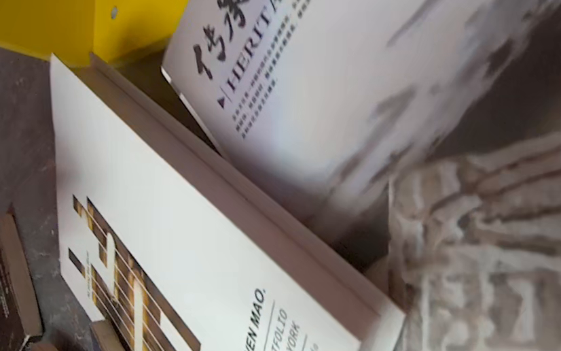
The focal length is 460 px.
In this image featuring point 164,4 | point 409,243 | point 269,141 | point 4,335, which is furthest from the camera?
point 4,335

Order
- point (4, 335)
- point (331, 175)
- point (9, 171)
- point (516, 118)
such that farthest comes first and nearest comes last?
point (9, 171) → point (4, 335) → point (331, 175) → point (516, 118)

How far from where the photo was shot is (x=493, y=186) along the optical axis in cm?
14.4

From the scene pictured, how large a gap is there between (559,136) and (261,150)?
0.121 metres

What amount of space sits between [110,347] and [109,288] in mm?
37

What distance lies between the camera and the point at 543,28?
137mm

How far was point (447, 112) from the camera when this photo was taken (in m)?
0.155

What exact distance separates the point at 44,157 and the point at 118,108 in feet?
0.876

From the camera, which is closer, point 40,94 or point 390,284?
point 390,284

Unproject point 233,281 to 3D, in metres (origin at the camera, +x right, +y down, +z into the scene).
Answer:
(-0.019, 0.041, 0.186)

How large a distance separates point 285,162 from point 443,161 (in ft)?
0.235

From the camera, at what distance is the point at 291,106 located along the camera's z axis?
0.201 meters

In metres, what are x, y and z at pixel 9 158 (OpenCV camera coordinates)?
(-0.307, -0.016, 0.534)

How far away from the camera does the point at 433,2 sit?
0.160 meters

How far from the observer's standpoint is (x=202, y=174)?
0.694 ft

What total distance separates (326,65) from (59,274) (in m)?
0.360

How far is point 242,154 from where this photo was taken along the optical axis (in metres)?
0.220

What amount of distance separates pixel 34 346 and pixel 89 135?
23.9 cm

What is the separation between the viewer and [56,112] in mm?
315

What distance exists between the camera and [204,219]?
195mm

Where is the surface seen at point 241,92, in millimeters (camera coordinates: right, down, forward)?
(-18, -36, 223)

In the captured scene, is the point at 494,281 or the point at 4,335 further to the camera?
the point at 4,335

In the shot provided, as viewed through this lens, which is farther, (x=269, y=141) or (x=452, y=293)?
(x=269, y=141)
